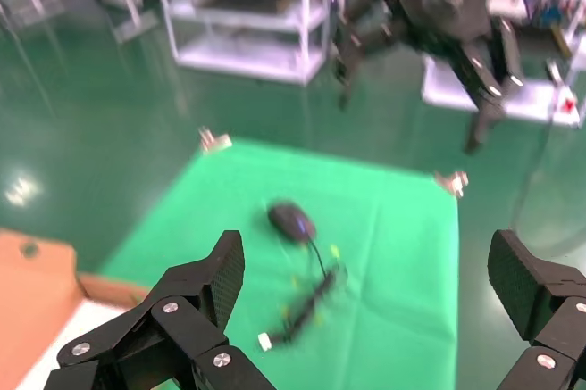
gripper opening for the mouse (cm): 5
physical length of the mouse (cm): 9
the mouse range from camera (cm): 66
